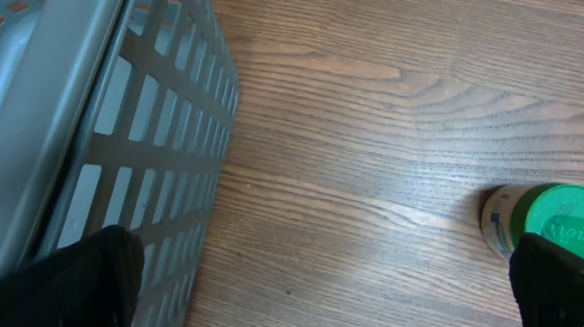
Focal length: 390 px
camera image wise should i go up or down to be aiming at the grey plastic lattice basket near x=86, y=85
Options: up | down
up
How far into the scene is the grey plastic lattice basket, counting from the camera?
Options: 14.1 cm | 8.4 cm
8.4 cm
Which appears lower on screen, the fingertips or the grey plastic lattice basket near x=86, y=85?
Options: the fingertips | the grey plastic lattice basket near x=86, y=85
the fingertips
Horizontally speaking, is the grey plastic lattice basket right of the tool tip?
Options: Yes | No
No
